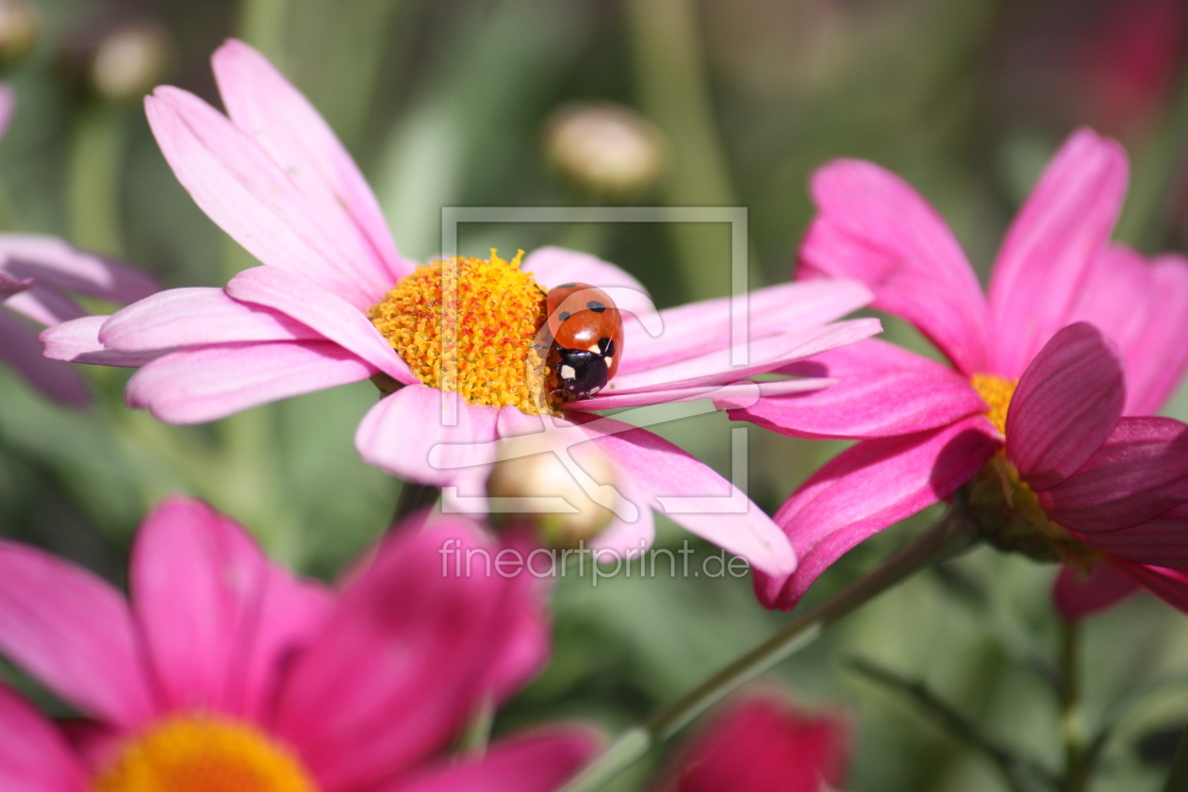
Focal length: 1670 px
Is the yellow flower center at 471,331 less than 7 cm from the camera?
no
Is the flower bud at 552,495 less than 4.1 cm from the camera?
no
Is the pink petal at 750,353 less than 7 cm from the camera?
no
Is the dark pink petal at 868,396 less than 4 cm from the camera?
no
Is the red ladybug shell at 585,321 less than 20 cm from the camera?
yes
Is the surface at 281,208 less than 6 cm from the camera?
no
